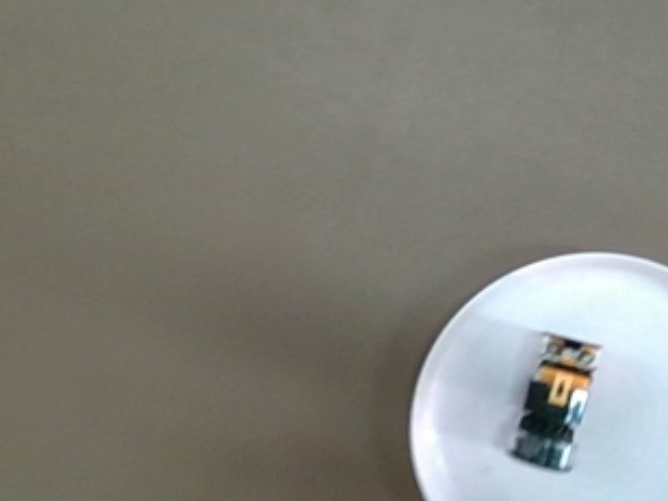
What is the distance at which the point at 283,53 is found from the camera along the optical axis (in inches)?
17.36

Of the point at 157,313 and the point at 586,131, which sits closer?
the point at 586,131

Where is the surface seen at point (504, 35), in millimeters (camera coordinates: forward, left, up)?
(426, -86, 108)

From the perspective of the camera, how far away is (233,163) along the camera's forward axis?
1.471 ft

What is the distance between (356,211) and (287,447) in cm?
13.4

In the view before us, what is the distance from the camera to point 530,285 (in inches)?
16.83

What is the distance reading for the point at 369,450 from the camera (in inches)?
17.75

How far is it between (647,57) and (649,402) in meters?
0.177

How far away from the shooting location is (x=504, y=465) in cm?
43.7

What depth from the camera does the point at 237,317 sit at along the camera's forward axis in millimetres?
454

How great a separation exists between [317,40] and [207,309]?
15.2cm

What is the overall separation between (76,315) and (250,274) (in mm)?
98

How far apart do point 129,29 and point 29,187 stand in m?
0.099

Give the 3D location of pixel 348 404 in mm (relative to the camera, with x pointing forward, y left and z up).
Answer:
(451, -8, -83)

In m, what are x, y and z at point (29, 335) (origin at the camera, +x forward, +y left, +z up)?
(0.469, 0.165, -0.047)

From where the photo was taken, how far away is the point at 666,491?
0.427m

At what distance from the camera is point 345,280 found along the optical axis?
0.446 m

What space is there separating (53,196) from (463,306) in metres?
0.225

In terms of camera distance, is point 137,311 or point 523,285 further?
point 137,311

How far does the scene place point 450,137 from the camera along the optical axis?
1.422 ft

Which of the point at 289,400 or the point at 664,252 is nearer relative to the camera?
the point at 664,252
